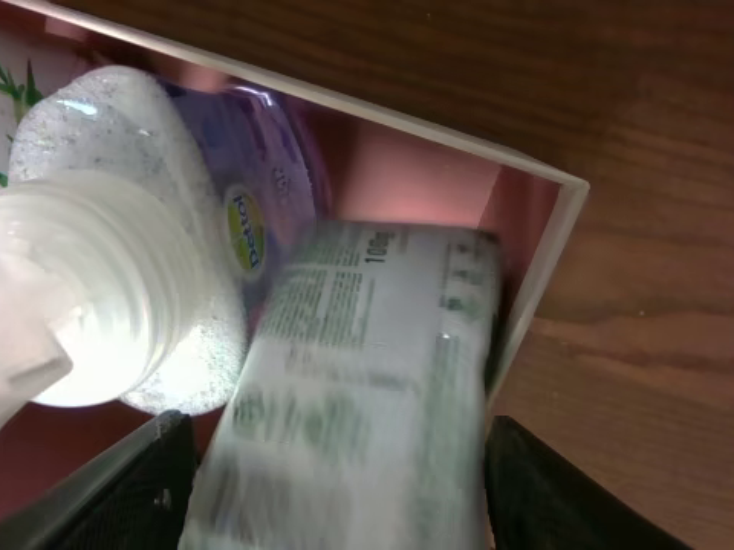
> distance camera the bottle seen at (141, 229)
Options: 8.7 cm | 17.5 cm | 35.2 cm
8.7 cm
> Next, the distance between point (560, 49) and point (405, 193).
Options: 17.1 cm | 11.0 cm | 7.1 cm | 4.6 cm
7.1 cm
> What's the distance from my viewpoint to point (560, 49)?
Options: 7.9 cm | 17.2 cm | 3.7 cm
17.2 cm
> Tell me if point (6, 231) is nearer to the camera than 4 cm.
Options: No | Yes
No
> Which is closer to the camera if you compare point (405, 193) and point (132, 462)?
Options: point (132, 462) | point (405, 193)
point (132, 462)
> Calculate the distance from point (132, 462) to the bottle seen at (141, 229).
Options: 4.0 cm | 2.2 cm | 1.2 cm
4.0 cm
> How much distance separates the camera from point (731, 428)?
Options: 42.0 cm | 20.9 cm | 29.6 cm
20.9 cm
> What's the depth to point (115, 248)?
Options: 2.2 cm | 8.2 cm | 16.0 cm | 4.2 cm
8.2 cm
